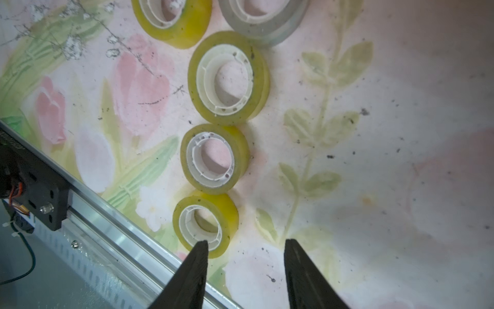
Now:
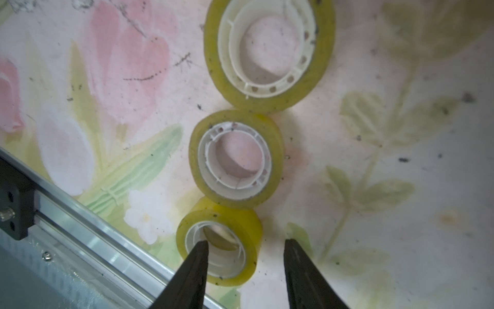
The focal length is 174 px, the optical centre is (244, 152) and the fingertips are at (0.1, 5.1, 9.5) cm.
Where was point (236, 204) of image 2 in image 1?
[213, 191]
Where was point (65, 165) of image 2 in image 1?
[93, 168]
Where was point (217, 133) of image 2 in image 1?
[200, 140]
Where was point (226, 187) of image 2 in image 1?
[207, 179]
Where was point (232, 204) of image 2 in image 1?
[210, 191]
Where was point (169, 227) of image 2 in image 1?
[169, 216]
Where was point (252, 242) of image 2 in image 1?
[226, 219]
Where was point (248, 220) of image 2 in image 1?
[223, 202]
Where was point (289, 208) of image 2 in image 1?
[256, 196]
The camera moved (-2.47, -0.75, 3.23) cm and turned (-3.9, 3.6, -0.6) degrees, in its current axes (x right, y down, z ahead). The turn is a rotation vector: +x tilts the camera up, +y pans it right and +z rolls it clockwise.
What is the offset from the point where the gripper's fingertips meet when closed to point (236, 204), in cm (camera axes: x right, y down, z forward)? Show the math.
Same point in image 1: (213, 191)
Lens distortion: small
Without the rotation = (213, 191) rotated by (3.9, -3.6, 0.6) degrees = (202, 179)
Disparity in x = 202 - 236 = -34 px
Pixels from centre = 202 - 244 = -42 px
Depth = (focal length * move right - pixels from centre * move ahead) / disparity = (174 * (-2.47) - (-42) * 3.23) / (-34) = (-429.78 - (-135.66)) / (-34) = -294.12 / (-34) = 8.7 cm
Right of the camera ~ -0.4 cm
Down from the camera ~ 2.4 cm
From the fingertips = (right, down, depth) - fingertips = (-0.4, 2.4, 8.7) - (0.1, 5.1, 9.5) = (-0.5, -2.7, -0.8) cm
Is that point where the fingertips would close? no
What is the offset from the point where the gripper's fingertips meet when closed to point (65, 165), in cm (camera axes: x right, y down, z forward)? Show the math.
Same point in image 1: (93, 168)
Lens distortion: small
Without the rotation = (93, 168) rotated by (3.9, -3.6, 0.6) degrees = (73, 155)
Disparity in y = 155 - 165 = -10 px
Pixels from centre = 155 - 152 = 3 px
Depth = (focal length * move down - pixels from centre * move ahead) / disparity = (174 * (-0.75) - 3 * 3.23) / (-10) = (-130.5 - 9.69) / (-10) = -140.19 / (-10) = 14.0 cm
Right of the camera = (x - centre x) * depth / focal length = (65 - 244) * 14.0 / 174 = -14.4 cm
Down from the camera = (y - centre y) * depth / focal length = (165 - 152) * 14.0 / 174 = 1.0 cm
From the fingertips = (right, down, depth) - fingertips = (-14.4, 1.0, 14.0) - (0.1, 5.1, 9.5) = (-14.5, -4.1, 4.5) cm
Is that point where the fingertips would close? no
